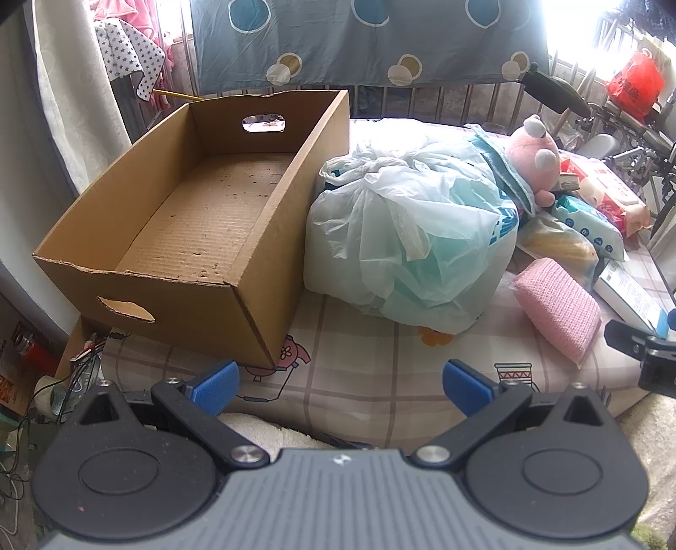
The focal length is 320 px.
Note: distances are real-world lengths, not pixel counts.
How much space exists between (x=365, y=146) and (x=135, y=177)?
33.1cm

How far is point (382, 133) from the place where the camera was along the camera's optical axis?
255mm

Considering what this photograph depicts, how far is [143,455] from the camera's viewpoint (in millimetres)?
54

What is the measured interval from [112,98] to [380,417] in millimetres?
973

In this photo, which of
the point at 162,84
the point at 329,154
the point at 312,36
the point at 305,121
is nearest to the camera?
the point at 329,154

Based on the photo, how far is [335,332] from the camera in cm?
28.9

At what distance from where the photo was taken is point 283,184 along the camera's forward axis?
0.236 m

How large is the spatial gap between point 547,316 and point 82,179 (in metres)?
0.881

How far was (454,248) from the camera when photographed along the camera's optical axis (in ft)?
0.675

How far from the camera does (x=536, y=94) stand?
88.4cm

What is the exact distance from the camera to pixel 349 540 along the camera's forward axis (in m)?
0.040

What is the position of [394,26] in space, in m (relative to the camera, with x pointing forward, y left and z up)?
(1.043, -0.242, 1.200)

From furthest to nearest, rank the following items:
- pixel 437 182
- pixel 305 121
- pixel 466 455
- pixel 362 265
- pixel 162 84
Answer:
pixel 162 84 → pixel 305 121 → pixel 362 265 → pixel 437 182 → pixel 466 455

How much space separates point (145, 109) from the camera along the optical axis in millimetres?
1260

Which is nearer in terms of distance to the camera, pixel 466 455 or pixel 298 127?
pixel 466 455

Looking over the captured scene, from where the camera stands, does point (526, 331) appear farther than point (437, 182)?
Yes

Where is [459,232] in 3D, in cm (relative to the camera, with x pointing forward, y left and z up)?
(19.8, -7.8, 4.0)

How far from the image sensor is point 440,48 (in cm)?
110.6

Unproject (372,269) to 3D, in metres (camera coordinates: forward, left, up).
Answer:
(0.243, -0.024, 0.018)

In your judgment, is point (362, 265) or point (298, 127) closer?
point (362, 265)

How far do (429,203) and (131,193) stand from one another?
396 millimetres

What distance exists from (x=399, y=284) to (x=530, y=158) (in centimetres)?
23.7

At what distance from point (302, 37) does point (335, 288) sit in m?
1.450
